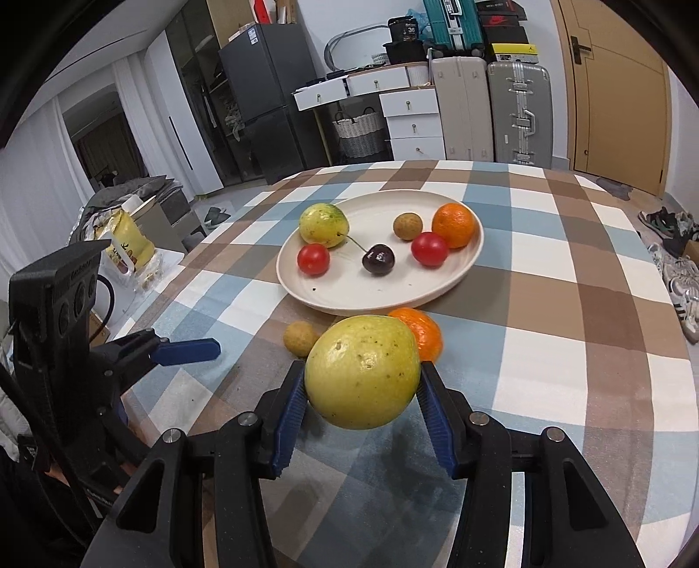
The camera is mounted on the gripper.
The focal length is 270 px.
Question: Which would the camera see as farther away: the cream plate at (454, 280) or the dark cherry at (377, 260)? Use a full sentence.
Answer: Of the cream plate at (454, 280) and the dark cherry at (377, 260), the one with the larger depth is the dark cherry.

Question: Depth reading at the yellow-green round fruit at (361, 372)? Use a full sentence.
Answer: The yellow-green round fruit at (361, 372) is at a depth of 95mm.

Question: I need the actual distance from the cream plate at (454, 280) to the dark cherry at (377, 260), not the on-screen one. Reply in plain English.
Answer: Straight-line distance, the cream plate at (454, 280) to the dark cherry at (377, 260): 70mm.

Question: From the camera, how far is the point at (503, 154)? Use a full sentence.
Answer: The point at (503, 154) is at a depth of 1147mm.

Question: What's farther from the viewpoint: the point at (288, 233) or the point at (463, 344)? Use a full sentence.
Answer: Measured from the camera, the farther of the point at (288, 233) and the point at (463, 344) is the point at (288, 233).

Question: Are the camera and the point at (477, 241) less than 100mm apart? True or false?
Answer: false

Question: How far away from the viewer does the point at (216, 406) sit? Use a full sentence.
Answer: The distance between the lens and the point at (216, 406) is 178mm.

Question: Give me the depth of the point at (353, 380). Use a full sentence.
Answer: Relative to the camera, the point at (353, 380) sits at a depth of 94mm.

